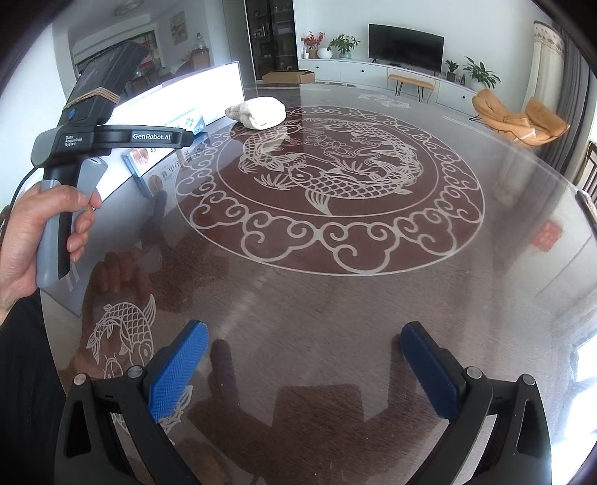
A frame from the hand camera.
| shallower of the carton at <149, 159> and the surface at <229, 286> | surface at <229, 286> |
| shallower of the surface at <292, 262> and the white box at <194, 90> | surface at <292, 262> |
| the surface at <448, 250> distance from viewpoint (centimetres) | 14.2 |
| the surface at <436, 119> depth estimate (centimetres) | 31.4 |
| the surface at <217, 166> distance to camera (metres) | 0.227 |
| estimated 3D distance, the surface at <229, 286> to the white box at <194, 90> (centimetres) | 33.9 |
